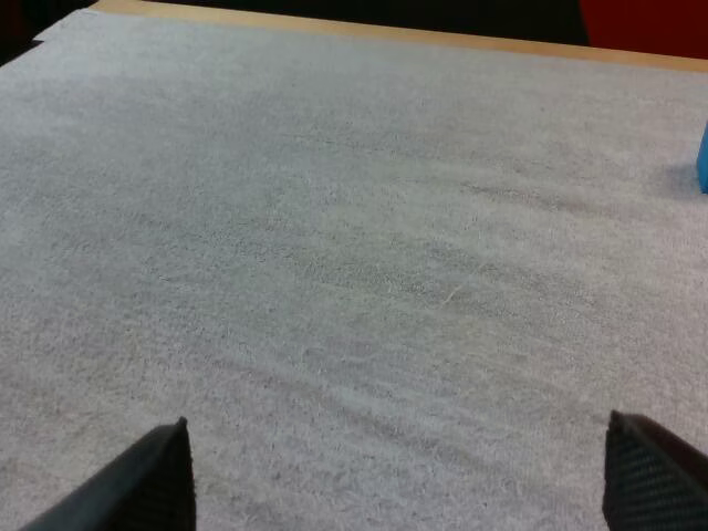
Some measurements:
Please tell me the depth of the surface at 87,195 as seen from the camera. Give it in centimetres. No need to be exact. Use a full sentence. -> The camera sees the surface at 87,195 at a depth of 58 cm.
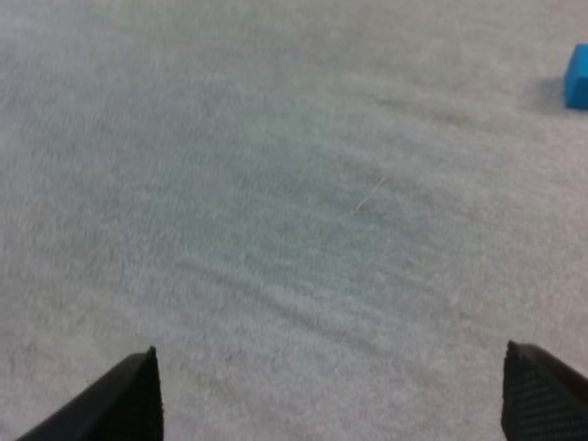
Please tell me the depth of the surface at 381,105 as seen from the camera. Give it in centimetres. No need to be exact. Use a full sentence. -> The camera sees the surface at 381,105 at a depth of 53 cm.
